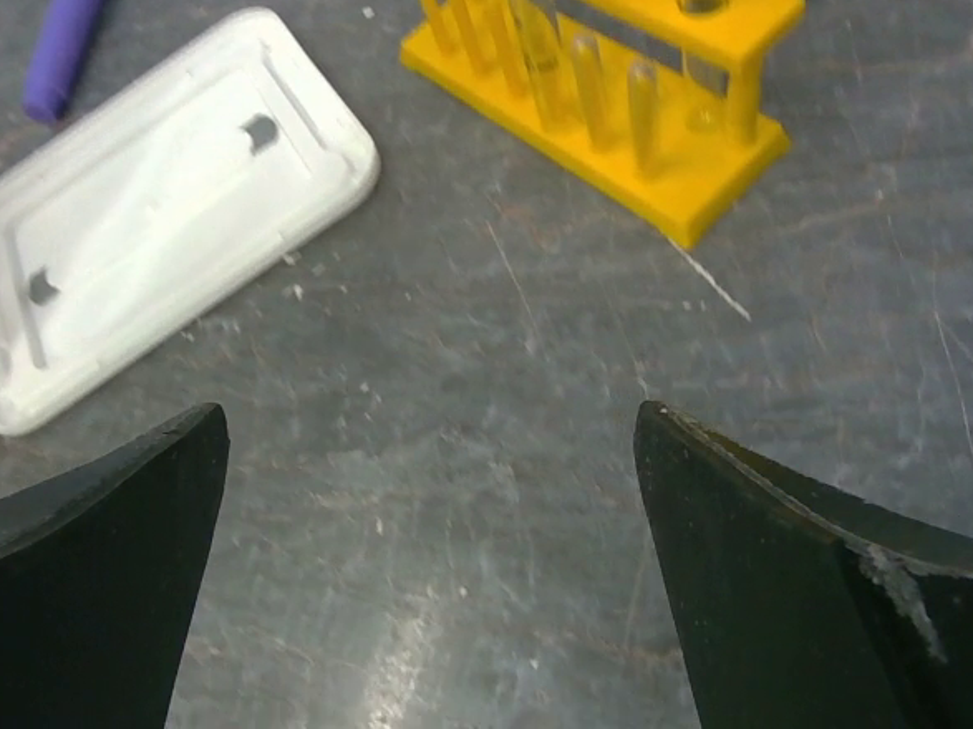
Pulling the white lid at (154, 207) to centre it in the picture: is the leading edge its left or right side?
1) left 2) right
2
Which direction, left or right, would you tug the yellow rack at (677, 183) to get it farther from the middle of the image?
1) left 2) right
2
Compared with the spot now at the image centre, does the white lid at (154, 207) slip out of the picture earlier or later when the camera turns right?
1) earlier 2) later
1
